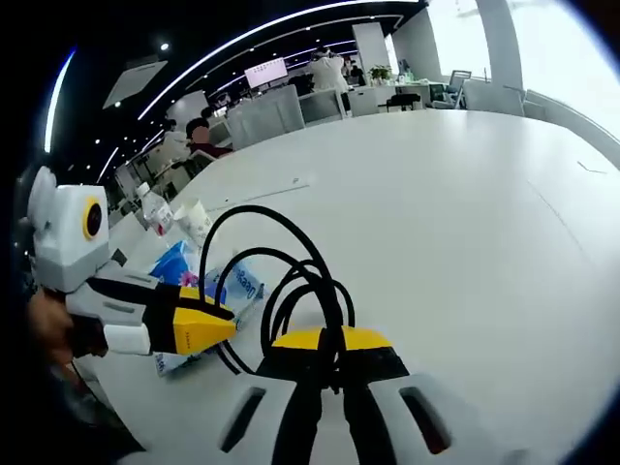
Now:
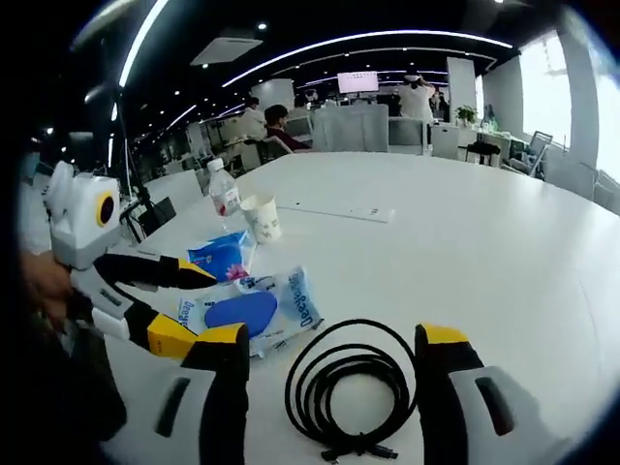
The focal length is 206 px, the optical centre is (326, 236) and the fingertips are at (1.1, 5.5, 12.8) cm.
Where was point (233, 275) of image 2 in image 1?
[185, 282]
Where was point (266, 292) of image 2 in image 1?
[214, 283]
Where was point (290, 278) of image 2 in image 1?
[229, 262]
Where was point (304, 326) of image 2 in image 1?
[251, 298]
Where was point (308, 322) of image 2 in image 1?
[252, 292]
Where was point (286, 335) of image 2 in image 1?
[238, 313]
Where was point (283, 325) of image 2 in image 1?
[234, 305]
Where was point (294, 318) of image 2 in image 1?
[241, 294]
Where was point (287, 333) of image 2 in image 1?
[238, 311]
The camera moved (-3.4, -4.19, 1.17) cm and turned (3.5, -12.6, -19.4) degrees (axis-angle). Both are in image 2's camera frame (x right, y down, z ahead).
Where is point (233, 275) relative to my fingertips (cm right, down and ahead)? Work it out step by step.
Same point in image 1: (185, 282)
Lens distortion: too large to triangulate
Depth ≈ 32.2 cm
Right of the camera ≈ -15.8 cm
Down from the camera ≈ 6.7 cm
From the fingertips = (right, down, depth) - fingertips = (-15.8, 6.7, 32.2) - (1.1, 5.5, 12.8) = (-16.9, 1.2, 19.4) cm
Between the fingers? no
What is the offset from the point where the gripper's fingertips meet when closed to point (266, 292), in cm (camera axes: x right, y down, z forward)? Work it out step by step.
Same point in image 1: (214, 283)
Lens distortion: too large to triangulate
Depth ≈ 27.5 cm
Right of the camera ≈ -8.4 cm
Down from the camera ≈ 7.9 cm
From the fingertips = (right, down, depth) - fingertips = (-8.4, 7.9, 27.5) - (1.1, 5.5, 12.8) = (-9.5, 2.4, 14.7) cm
Between the fingers? no
